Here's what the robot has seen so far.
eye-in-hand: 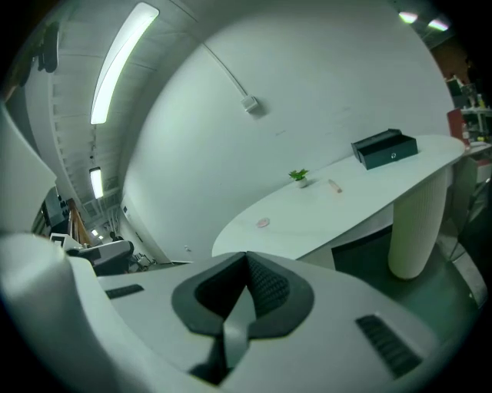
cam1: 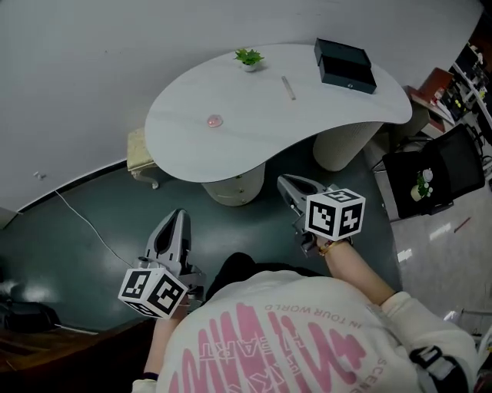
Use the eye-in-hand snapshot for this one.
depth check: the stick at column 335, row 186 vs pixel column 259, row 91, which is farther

Pixel column 259, row 91 is farther.

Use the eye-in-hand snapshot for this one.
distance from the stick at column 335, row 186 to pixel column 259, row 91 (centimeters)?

I'd say 71.0 cm.

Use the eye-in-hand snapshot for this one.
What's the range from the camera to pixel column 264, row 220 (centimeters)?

It's roughly 45.9 cm from the lens.

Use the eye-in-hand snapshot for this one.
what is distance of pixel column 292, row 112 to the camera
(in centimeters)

58.3 cm or so.

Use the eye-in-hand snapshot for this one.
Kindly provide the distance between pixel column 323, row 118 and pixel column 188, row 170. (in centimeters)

approx 114.3 cm

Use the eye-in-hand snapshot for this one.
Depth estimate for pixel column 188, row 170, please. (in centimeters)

I'd estimate 102.1 cm.

